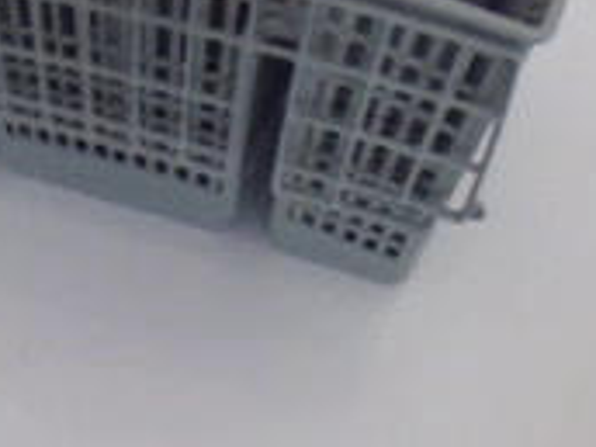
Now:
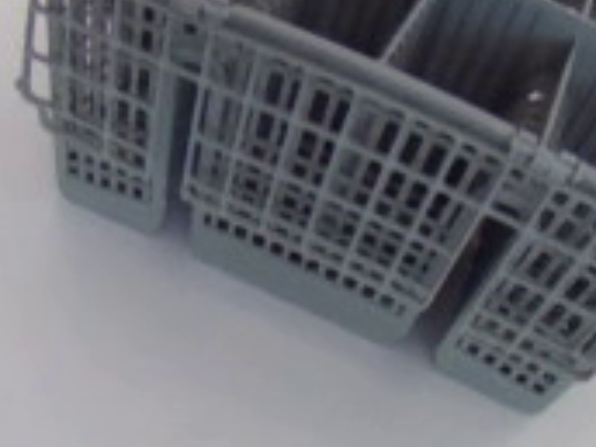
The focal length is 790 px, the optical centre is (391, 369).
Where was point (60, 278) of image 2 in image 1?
out of view
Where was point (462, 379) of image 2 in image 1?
[307, 255]
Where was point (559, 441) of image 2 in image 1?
[424, 308]
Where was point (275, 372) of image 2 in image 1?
[101, 277]
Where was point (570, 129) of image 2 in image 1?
out of view
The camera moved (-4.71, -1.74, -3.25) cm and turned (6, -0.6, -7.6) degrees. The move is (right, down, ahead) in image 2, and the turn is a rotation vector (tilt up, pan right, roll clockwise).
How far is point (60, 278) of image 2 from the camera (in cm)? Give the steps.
Match in image 1: out of view, so can't triangulate
Depth by eye ≈ 26.9 cm
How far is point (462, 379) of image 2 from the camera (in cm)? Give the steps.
Match in image 1: (307, 255)
Lens distortion: small
Without the rotation = (307, 255) rotated by (-6, 0.6, 7.6) degrees = (326, 329)
Disparity in x = 326 − 462 = -136 px
Pixels from centre = 326 − 391 = -65 px
Depth = (focal length × move right − pixels from centre × move ahead) / disparity = (790 × (-4.71) − (-65) × (-3.25)) / (-136) = (-3720.9 − 211.25) / (-136) = -3932.15 / (-136) = 28.9 cm
